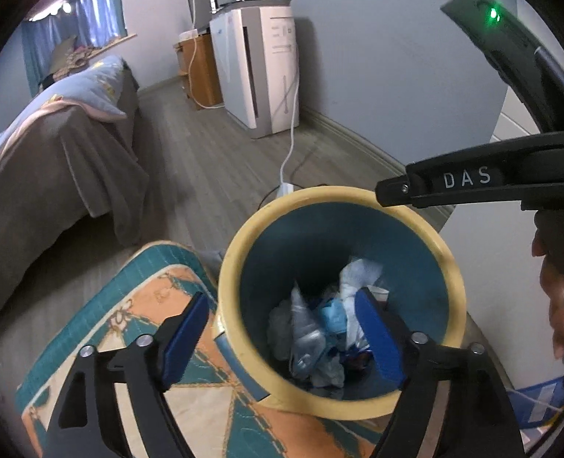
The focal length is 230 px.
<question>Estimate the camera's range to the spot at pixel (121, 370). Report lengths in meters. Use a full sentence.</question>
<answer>The depth of the spot at pixel (121, 370) is 0.053m.</answer>
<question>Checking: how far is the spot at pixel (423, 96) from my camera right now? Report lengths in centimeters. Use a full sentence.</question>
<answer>The spot at pixel (423, 96) sits 43.3cm from the camera.</answer>
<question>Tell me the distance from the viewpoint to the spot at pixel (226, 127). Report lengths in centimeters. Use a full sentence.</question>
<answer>The depth of the spot at pixel (226, 127) is 102.3cm.</answer>
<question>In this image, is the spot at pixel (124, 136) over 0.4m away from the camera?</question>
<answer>yes</answer>
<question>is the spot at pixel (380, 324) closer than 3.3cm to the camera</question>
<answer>no</answer>
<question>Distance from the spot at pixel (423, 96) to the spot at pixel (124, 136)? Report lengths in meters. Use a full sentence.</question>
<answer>As the crow flies, the spot at pixel (124, 136) to the spot at pixel (423, 96) is 1.090m.</answer>
